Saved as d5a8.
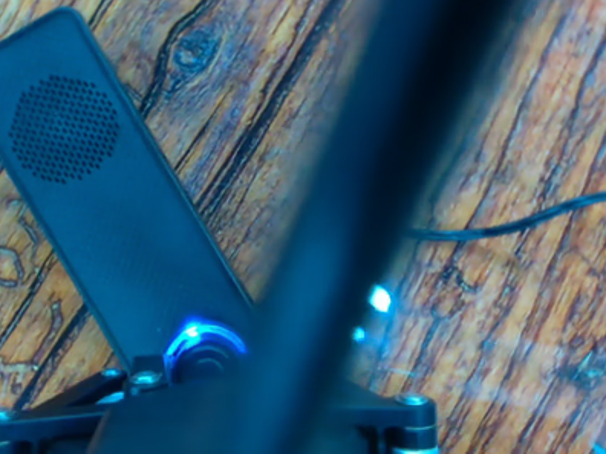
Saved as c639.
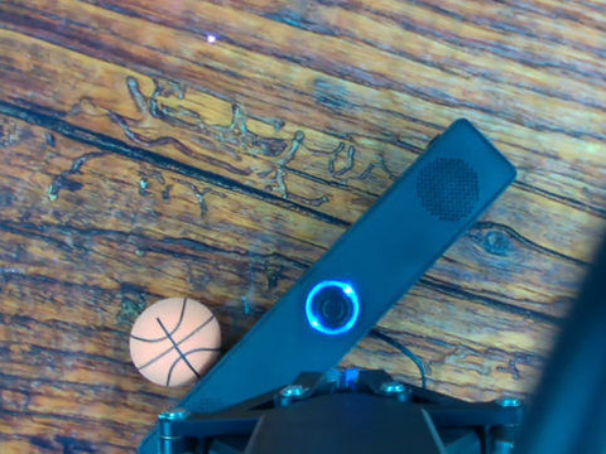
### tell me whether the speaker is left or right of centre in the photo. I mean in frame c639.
right

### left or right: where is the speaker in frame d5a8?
left

